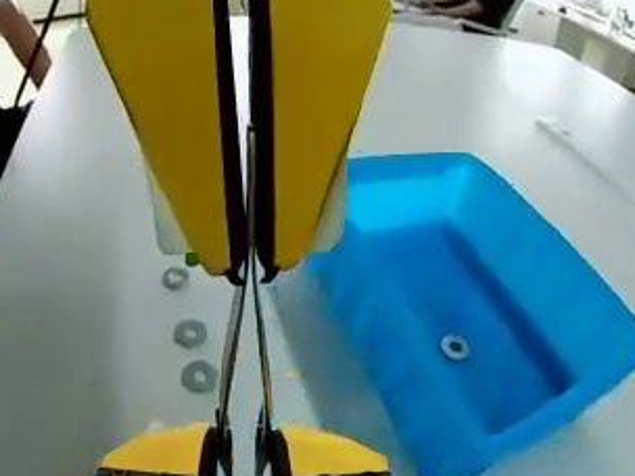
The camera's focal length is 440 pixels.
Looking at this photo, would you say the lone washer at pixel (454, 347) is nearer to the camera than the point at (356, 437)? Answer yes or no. No
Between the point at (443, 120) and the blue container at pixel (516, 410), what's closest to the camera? blue container at pixel (516, 410)
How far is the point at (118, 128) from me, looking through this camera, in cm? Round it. 35
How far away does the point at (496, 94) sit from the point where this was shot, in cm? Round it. 55
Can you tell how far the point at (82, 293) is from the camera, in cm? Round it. 20
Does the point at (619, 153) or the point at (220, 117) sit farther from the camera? point at (619, 153)
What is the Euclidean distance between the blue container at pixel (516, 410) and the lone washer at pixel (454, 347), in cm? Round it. 5
